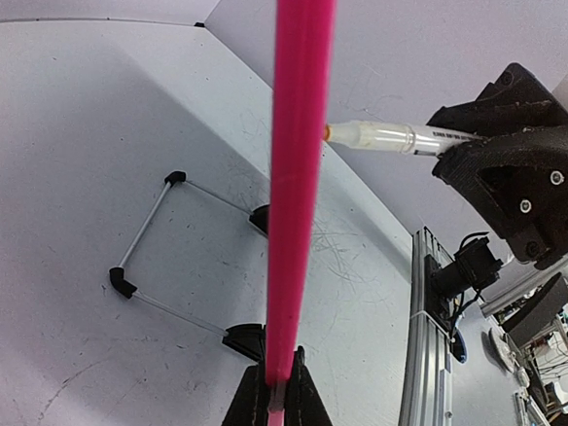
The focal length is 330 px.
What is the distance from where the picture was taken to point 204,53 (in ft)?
1.994

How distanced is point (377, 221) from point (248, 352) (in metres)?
0.454

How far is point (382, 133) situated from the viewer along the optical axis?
91 millimetres

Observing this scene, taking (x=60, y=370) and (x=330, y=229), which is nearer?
(x=60, y=370)

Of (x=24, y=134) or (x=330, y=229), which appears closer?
(x=24, y=134)

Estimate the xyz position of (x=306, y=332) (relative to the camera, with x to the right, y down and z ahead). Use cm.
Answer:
(2.4, 12.4, 33.0)

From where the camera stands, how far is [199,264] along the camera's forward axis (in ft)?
0.964

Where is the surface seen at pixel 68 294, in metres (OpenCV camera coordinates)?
(-0.150, 0.057, 0.193)

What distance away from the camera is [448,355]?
48.1cm

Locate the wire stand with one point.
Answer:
[122, 283]

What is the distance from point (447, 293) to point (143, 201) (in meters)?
0.552

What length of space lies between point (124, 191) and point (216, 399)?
19.8cm

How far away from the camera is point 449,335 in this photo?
52.4 cm

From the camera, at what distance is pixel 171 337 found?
0.755 feet

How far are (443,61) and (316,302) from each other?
56.6cm

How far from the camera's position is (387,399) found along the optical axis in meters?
0.341

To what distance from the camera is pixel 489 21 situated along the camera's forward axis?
52.3 cm
